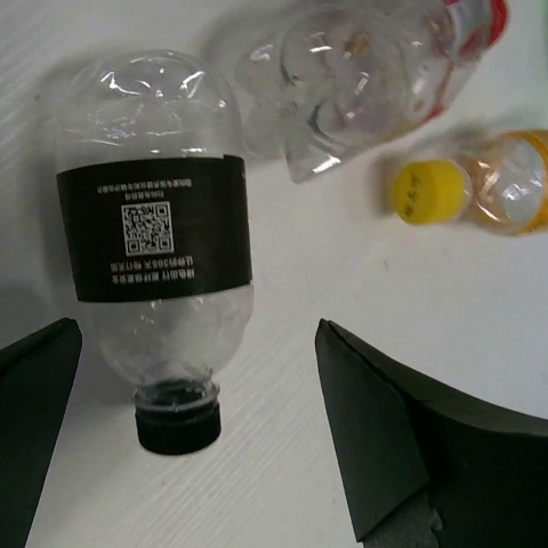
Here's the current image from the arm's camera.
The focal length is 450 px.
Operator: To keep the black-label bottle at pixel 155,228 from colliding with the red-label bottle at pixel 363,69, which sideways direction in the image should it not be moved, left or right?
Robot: right
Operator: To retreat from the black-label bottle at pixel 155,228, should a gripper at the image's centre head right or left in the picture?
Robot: right
